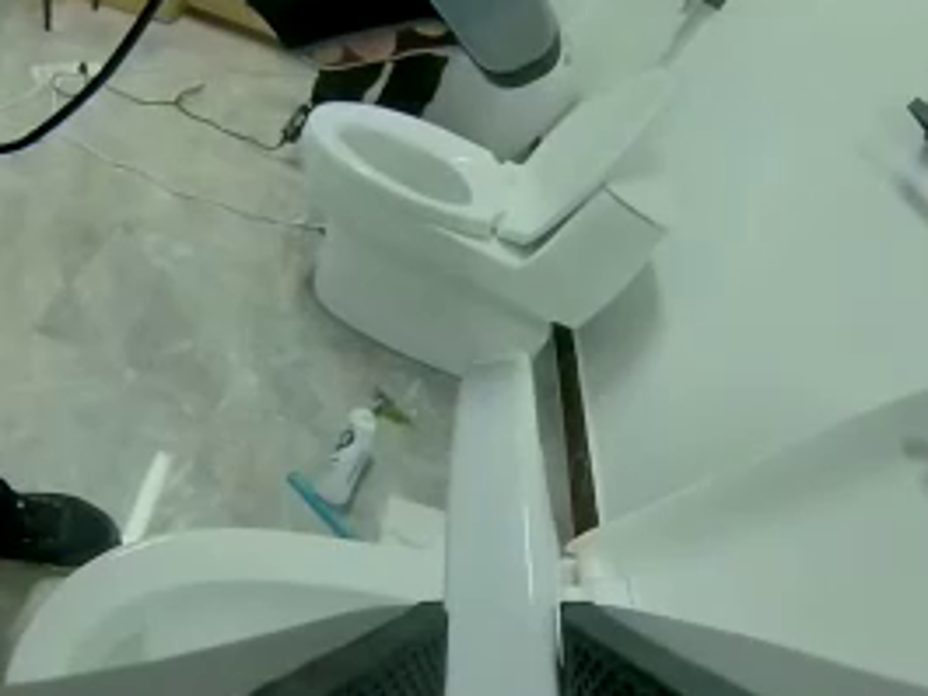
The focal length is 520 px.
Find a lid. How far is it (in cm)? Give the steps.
Location: (597, 131)
Edges: (500, 234), (664, 71)
Span in the image = √((664 − 500)² + (234 − 71)²) = 231 px
True span ≈ 46.0 cm
Depth = focal length × true span ÷ span in the image = 520 × 46.0 ÷ 231 = 103.5 cm
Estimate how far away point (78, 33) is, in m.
1.408
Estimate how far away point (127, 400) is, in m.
0.842
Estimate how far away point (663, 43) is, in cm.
160.5
